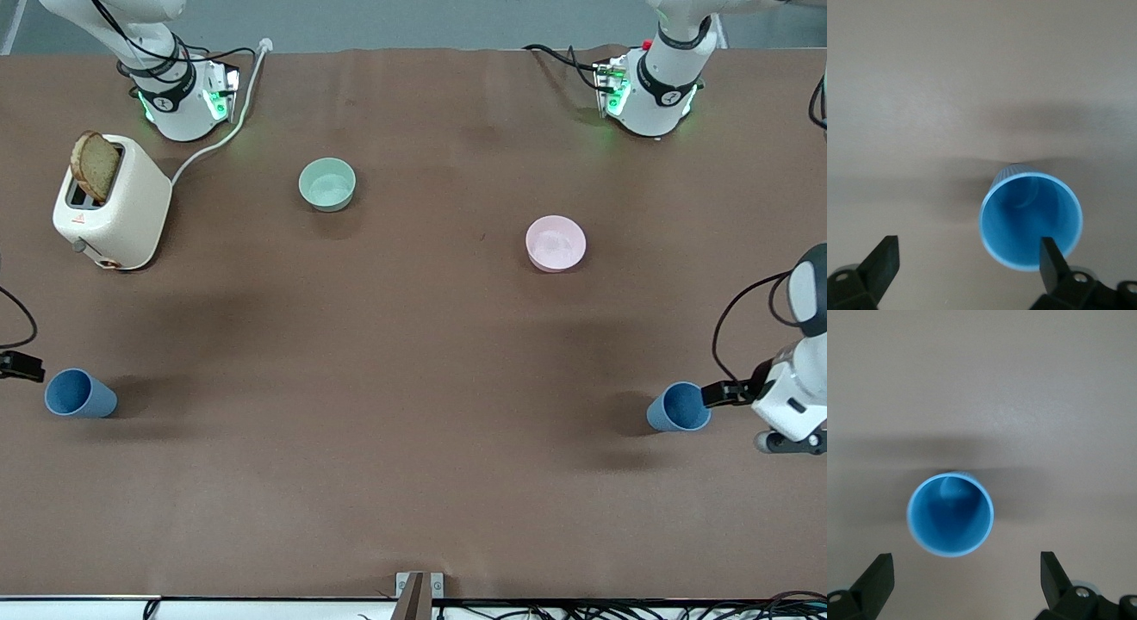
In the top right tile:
closer to camera: the point at (1088, 293) or the point at (925, 141)? -> the point at (1088, 293)
I'd like the distance from the camera to the blue cup at (1031, 223). No need to be exact. -> 25 centimetres
How far is it from the blue cup at (1031, 223) over to the point at (863, 160)? No need to be exact. -> 20 centimetres
What distance separates the point at (863, 160) from the camera? No need to be exact. -> 29 centimetres
how far is the point at (848, 104) from the point at (1088, 293) in real life
No need to be exact. -> 29 centimetres
How far away does the point at (1135, 151) sit from the point where this was shot? No need to be exact. -> 28 centimetres
Compute the depth of the point at (834, 210) in camera coordinates. No need to be exact. -> 31 centimetres
